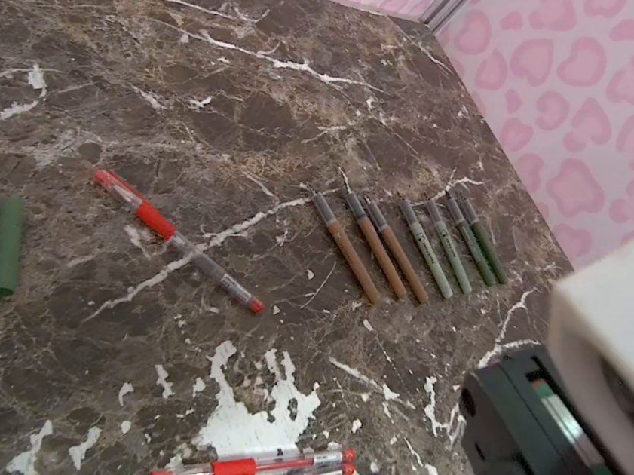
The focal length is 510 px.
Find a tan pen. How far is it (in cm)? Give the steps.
Location: (323, 207)
Edge pixels: (315, 193), (377, 303)
Size in the image = sqrt((377 - 315)^2 + (303 - 193)^2) = 126 px
Physical size: about 11.3 cm
Depth = focal length * physical size / size in the image = 510 * 11.3 / 126 = 45.7 cm
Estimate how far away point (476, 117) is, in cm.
84.3
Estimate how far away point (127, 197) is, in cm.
36.0
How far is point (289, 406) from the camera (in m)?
0.37
